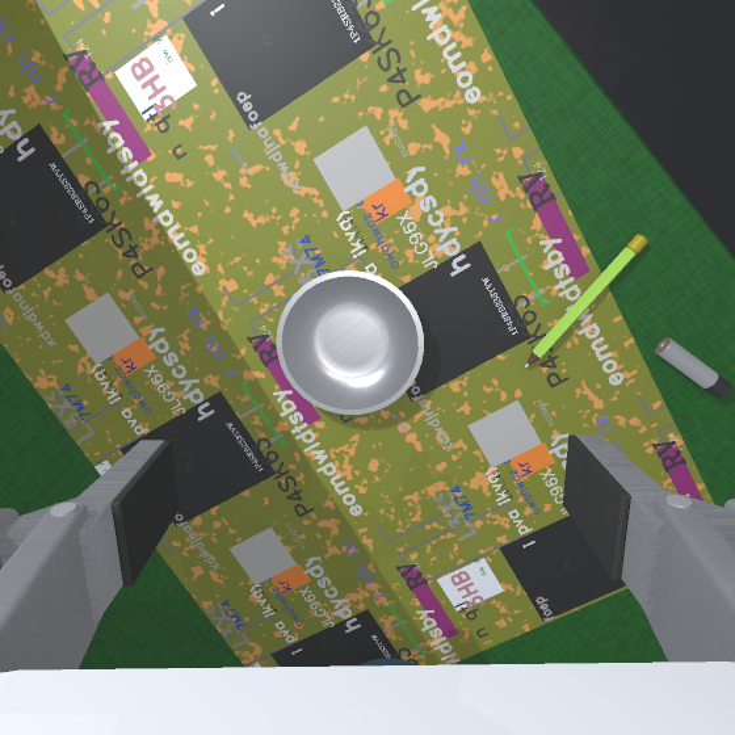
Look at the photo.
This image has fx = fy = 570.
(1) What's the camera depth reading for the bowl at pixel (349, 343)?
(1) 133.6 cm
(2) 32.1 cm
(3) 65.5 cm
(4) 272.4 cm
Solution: (2) 32.1 cm
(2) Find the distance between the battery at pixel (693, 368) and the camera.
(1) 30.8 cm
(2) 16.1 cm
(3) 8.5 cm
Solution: (1) 30.8 cm
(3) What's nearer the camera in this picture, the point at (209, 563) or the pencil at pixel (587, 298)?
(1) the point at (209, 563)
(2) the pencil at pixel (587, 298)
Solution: (2) the pencil at pixel (587, 298)
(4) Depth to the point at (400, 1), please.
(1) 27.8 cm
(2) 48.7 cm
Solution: (1) 27.8 cm
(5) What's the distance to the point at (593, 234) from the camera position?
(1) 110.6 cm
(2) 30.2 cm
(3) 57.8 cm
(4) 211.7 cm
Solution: (2) 30.2 cm
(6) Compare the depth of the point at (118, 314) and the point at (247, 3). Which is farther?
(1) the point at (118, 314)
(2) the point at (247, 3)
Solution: (1) the point at (118, 314)
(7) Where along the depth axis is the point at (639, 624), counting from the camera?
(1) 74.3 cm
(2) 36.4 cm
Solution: (2) 36.4 cm
